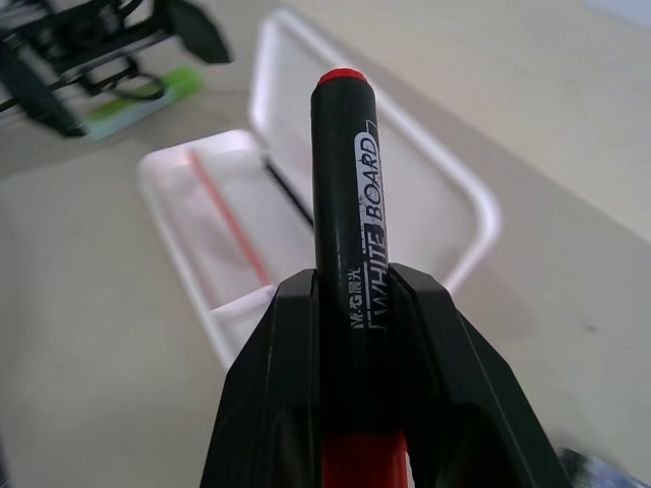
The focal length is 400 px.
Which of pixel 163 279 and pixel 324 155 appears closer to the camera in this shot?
pixel 324 155

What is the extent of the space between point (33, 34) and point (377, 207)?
0.22 meters

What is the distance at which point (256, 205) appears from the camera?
27.8cm

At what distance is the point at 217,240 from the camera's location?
0.853 feet

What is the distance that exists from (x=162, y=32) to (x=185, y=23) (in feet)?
0.07

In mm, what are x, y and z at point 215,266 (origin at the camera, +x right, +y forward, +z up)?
(-65, 249, -14)

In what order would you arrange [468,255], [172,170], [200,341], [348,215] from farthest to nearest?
1. [172,170]
2. [200,341]
3. [468,255]
4. [348,215]

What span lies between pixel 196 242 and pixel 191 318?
53 millimetres

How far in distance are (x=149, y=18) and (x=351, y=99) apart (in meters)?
0.20

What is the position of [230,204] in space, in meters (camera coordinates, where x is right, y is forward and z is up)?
(-0.062, 0.277, 0.028)

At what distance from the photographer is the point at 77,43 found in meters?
0.22

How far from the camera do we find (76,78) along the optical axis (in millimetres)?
229

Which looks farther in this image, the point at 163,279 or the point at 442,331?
the point at 163,279

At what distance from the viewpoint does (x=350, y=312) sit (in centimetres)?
8.4

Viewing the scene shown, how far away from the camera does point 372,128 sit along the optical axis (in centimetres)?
10.6

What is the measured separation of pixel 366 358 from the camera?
0.263ft

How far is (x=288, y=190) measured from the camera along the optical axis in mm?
281

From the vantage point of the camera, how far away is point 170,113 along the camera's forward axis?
33.6 centimetres

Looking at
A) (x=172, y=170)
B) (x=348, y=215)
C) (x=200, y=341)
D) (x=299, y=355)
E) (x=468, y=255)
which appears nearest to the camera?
(x=299, y=355)

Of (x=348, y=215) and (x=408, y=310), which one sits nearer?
(x=408, y=310)

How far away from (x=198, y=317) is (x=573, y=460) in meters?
0.20

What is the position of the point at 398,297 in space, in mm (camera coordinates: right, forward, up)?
(16, 80, -11)

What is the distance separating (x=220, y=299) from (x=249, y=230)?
5.3cm
